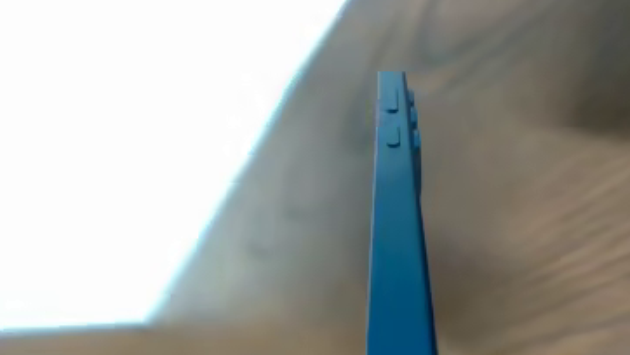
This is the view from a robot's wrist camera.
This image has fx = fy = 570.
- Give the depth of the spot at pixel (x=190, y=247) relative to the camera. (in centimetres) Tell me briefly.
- Estimated at 77.3 centimeters.
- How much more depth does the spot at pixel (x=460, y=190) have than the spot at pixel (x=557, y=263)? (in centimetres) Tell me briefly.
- Roughly 6.6 centimeters farther from the camera.
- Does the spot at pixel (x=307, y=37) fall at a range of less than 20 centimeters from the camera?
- No
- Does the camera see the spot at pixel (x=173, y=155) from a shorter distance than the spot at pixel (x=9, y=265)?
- Yes
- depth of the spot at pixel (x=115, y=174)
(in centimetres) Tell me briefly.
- Maybe 61.4 centimeters.
